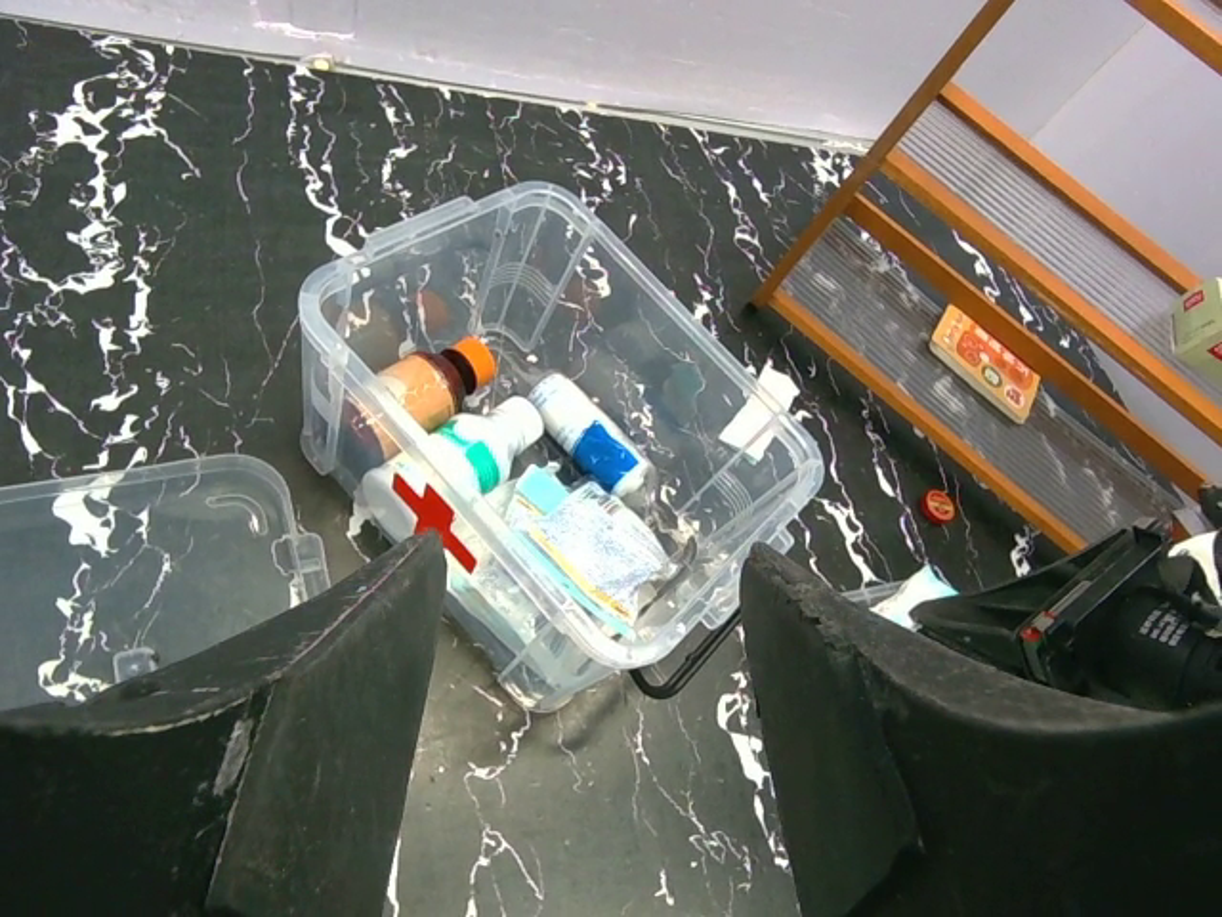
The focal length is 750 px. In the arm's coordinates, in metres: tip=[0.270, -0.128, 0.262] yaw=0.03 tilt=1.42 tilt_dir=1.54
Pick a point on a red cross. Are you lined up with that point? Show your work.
Red cross: pixel (426, 505)
Going straight down, the gripper lands at: (398, 759)
Gap right in the image ≈ -0.011 m, ignoring height (the point only appears right of the landing spot because of the viewpoint)
Gap up in the image ≈ 0.096 m
Image right, in the arm's axes = (cos(yaw), sin(yaw)) = (cos(0.03), sin(0.03)) = (1.000, 0.030)
Image up, in the arm's axes = (-sin(yaw), cos(yaw)) = (-0.030, 1.000)
Move = gap right × image right + gap up × image up = -0.011 × (1.000, 0.030) + 0.096 × (-0.030, 1.000) = (-0.014, 0.096) m
Goal = tip + move = (0.270, -0.128) + (-0.014, 0.096) = (0.256, -0.032) m
Length of the move = √((-0.014)² + 0.096²) = 0.097 m
Lined up (within 0.02 m)? 0.097 ≥ 0.02, so no
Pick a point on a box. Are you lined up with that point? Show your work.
Box: pixel (520, 268)
Going straight down, the gripper lands at: (398, 759)
Gap right in the image ≈ 0.023 m
Gap up in the image ≈ 0.253 m
Image right, in the arm's axes = (cos(yaw), sin(yaw)) = (cos(0.03), sin(0.03)) = (1.000, 0.030)
Image up, in the arm's axes = (-sin(yaw), cos(yaw)) = (-0.030, 1.000)
Move = gap right × image right + gap up × image up = 0.023 × (1.000, 0.030) + 0.253 × (-0.030, 1.000) = (0.015, 0.254) m
Goal = tip + move = (0.270, -0.128) + (0.015, 0.254) = (0.285, 0.126) m
Length of the move = √(0.015² + 0.254²) = 0.254 m
Lined up (within 0.02 m)? 0.254 ≥ 0.02, so no
